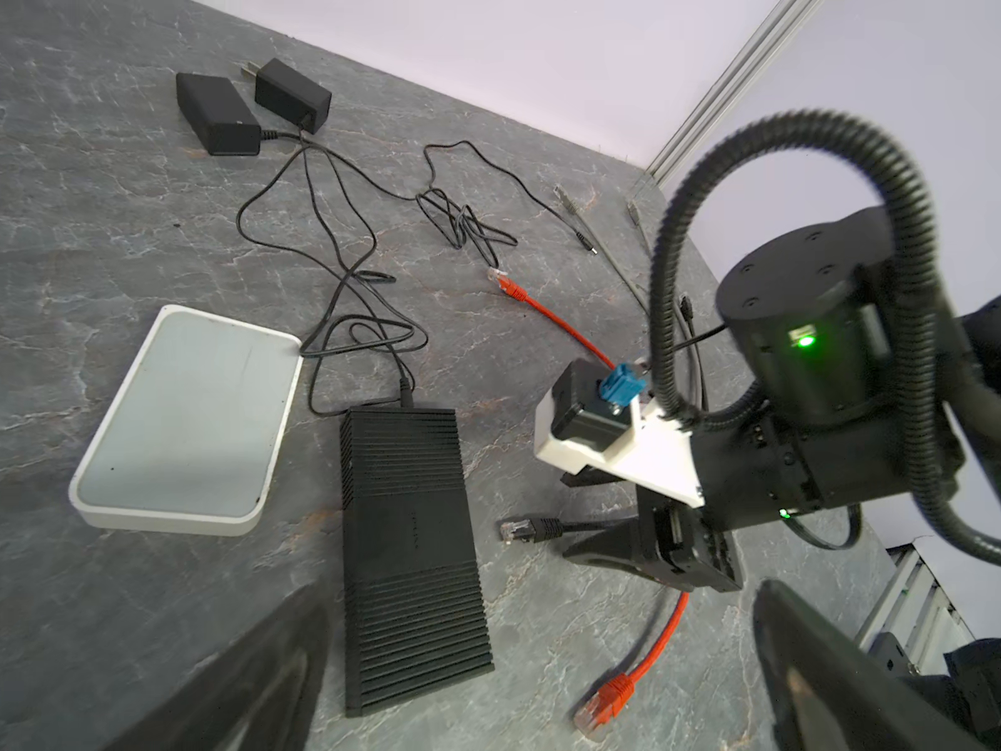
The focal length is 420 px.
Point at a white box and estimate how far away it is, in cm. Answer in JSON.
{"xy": [190, 417], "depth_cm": 20.5}
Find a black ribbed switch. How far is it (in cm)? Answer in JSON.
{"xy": [407, 559], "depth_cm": 22.2}
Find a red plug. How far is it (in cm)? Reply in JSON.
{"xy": [606, 703], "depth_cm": 25.5}
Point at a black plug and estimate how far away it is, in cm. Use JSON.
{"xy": [525, 527], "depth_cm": 28.4}
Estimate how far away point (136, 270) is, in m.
0.245
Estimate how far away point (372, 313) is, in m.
0.317
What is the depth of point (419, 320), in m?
0.337
